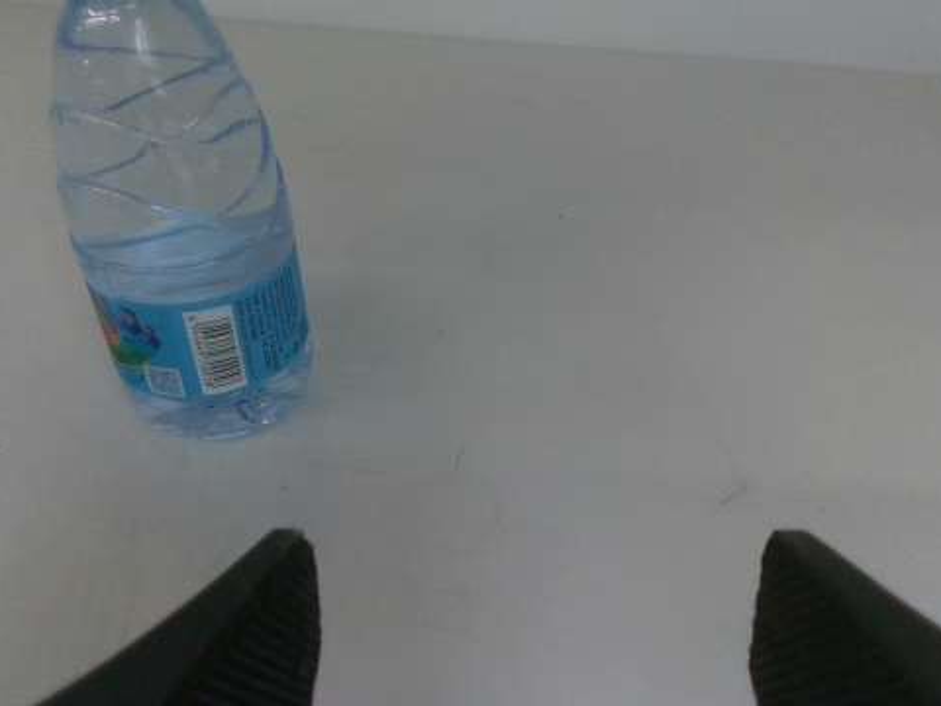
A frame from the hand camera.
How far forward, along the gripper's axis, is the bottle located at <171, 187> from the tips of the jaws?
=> around 0.138 metres
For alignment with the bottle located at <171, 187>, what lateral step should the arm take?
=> 0.093 metres to the left
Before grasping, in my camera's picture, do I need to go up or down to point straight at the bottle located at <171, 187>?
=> up
